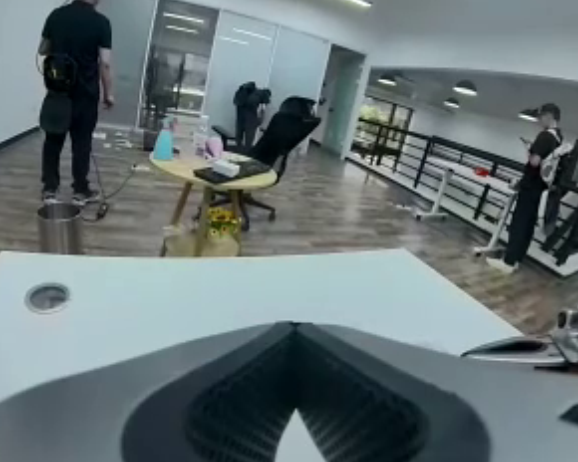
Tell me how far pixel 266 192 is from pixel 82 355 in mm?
3086

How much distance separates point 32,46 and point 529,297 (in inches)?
237.37

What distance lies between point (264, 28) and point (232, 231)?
466.9cm

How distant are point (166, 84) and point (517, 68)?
17.485 feet

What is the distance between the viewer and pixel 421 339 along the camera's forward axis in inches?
19.55

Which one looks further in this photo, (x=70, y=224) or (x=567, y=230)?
(x=567, y=230)

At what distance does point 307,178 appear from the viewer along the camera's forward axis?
4.255 m

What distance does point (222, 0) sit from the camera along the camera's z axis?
413.4 centimetres

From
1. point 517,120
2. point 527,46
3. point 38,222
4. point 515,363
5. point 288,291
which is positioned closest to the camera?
point 515,363

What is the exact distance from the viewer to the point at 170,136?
1.225 metres

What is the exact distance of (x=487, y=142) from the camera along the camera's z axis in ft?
14.511

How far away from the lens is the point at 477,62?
3338mm

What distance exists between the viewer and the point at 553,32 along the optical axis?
230.9cm

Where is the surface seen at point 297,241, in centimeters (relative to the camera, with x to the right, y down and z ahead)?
(7.2, 9.1, 245.7)

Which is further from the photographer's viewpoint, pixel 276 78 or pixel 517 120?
pixel 276 78

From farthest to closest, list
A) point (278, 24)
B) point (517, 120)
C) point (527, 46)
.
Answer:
point (278, 24)
point (517, 120)
point (527, 46)

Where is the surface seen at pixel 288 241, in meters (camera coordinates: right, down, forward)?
(-0.008, 0.090, 2.422)

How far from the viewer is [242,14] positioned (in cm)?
436.5

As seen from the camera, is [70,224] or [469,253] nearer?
[70,224]

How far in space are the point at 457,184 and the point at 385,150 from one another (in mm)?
1649

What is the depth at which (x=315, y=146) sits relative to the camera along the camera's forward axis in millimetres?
6191

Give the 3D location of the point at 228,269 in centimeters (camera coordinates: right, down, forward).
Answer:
(-11.2, 7.4, 56.2)

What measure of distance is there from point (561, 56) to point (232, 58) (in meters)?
4.914
